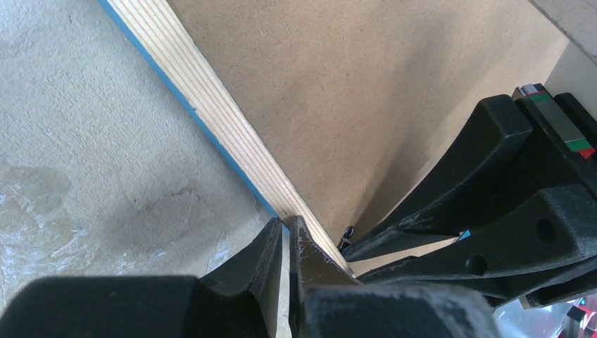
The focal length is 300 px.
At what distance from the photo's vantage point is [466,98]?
0.712 feet

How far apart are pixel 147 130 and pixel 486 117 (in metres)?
0.14

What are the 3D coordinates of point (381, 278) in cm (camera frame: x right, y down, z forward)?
(4.1, 5.6, 15.9)

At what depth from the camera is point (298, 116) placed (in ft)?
0.48

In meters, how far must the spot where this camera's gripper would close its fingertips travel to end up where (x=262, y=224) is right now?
0.02

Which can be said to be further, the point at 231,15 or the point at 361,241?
the point at 361,241

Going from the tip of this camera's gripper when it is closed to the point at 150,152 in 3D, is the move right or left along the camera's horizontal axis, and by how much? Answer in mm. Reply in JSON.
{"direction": "left", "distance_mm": 54}

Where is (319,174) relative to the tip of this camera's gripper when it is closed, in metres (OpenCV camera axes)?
(0.017, -0.023, 0.016)

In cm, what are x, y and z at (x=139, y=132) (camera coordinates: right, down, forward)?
(-6.4, -1.5, 11.8)

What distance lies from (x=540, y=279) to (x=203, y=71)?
0.492 feet

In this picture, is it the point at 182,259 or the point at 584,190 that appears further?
the point at 182,259

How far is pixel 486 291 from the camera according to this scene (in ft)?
0.44

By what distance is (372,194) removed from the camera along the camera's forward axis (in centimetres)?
19.2

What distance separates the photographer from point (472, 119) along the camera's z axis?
0.13 metres

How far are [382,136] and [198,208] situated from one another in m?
0.11

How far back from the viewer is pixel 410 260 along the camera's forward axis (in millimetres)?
147

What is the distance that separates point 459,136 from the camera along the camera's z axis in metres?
0.14

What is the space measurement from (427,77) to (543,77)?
0.17m

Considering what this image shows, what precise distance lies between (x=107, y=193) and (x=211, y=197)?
0.138 ft

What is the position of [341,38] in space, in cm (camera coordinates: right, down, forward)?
(1.8, -6.4, 14.5)

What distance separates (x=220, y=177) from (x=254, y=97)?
4.0 cm

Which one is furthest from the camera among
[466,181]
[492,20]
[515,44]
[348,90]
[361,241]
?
[515,44]

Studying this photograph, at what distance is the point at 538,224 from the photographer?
0.322 feet

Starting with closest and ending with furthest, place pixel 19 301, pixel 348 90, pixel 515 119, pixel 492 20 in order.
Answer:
pixel 19 301
pixel 515 119
pixel 348 90
pixel 492 20

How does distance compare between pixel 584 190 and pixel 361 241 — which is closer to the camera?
pixel 584 190

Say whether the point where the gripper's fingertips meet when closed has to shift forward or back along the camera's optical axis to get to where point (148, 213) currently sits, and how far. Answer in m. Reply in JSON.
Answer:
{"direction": "back", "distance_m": 0.019}

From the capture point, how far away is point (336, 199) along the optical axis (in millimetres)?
176
